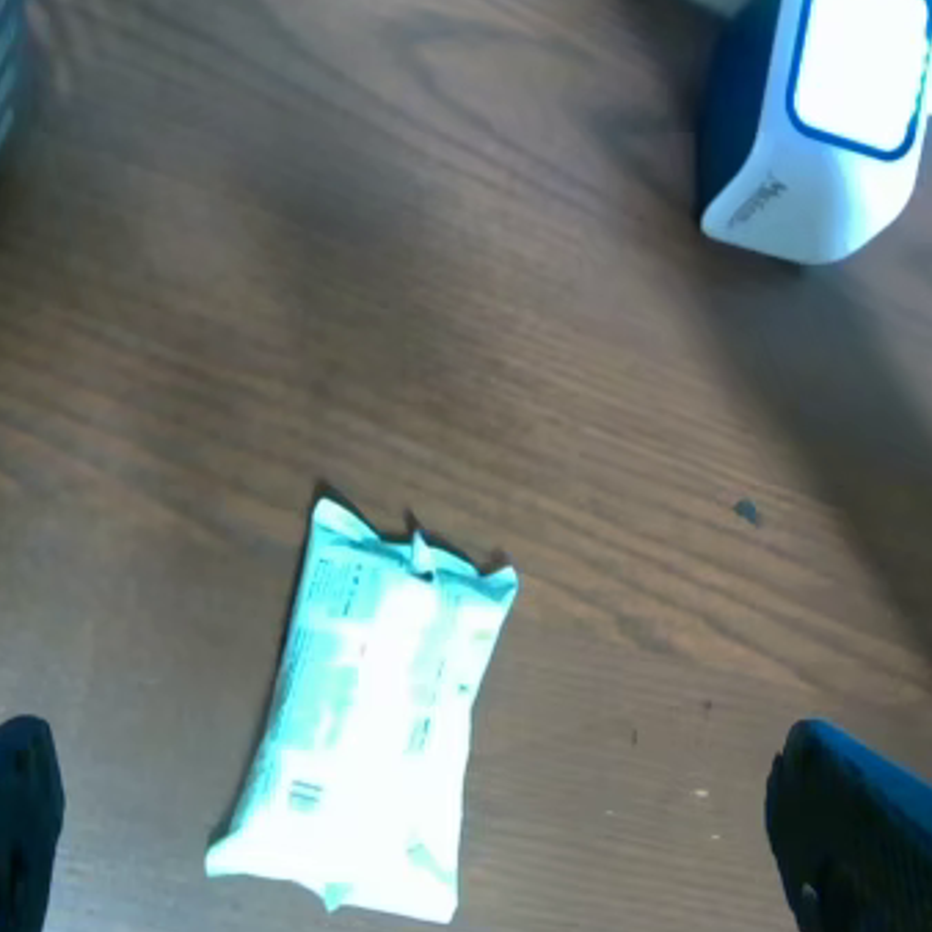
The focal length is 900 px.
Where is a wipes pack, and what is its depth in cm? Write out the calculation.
Pixel: (351, 806)
Opposite edges: (275, 688), (468, 747)
Size in pixels = sqrt((468 - 275)^2 + (747 - 688)^2) = 202 px
True size ≈ 7.1 cm
Distance from the camera = focal length * true size / size in pixels = 900 * 7.1 / 202 = 31.6 cm
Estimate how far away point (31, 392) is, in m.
0.329
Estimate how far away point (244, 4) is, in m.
0.399
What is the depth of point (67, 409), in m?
0.331
